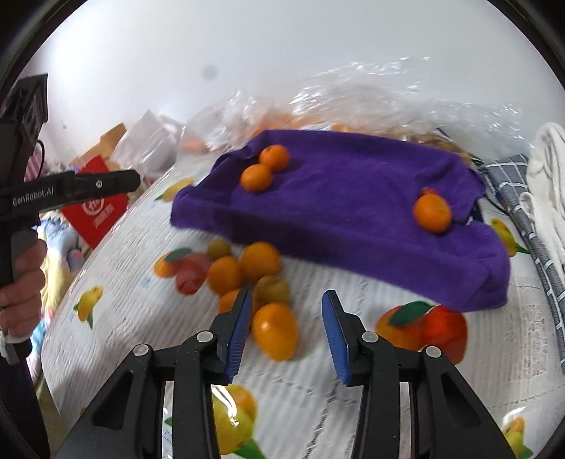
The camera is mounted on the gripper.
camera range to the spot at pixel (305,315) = 16.4 cm
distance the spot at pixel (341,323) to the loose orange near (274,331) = 6.5 cm
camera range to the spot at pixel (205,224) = 24.1 cm
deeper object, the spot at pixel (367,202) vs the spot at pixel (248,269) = the spot at pixel (367,202)
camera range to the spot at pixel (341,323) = 8.1 cm
